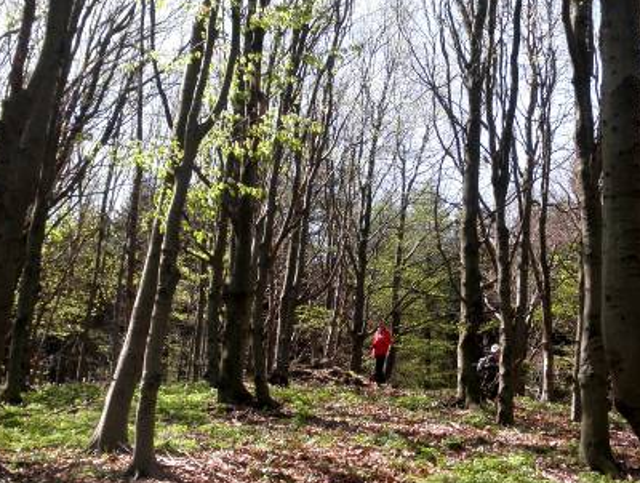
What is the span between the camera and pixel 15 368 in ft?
46.8

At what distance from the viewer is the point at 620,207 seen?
4.11 metres

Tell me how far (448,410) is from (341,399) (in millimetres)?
2462

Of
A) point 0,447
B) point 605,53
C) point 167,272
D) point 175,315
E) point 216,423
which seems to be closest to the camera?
point 605,53

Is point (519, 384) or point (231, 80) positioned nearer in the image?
point (231, 80)

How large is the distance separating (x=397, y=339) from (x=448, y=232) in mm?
8843

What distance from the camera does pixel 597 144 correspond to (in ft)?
28.8

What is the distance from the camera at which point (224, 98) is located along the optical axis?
7768 millimetres

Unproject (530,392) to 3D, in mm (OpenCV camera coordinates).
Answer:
(8846, 6370, 28027)

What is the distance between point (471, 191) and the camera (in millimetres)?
13689

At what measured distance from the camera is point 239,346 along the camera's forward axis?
1235cm

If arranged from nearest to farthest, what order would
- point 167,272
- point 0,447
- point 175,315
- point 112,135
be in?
1. point 167,272
2. point 0,447
3. point 112,135
4. point 175,315

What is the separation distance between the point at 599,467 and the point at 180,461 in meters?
5.11

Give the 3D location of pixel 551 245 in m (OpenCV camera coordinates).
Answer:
(8.66, 0.17, 25.26)

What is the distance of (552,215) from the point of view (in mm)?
26070

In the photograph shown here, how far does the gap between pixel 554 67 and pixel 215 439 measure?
426 inches

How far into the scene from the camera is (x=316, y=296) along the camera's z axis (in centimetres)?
2562

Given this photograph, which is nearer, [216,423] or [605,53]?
[605,53]

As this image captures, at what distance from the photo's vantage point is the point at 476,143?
1393 centimetres

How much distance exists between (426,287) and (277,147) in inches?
571

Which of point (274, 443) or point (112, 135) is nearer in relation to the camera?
point (274, 443)

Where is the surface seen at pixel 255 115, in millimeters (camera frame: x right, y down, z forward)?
(-1218, -2346, 12638)

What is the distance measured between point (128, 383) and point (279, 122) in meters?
5.89
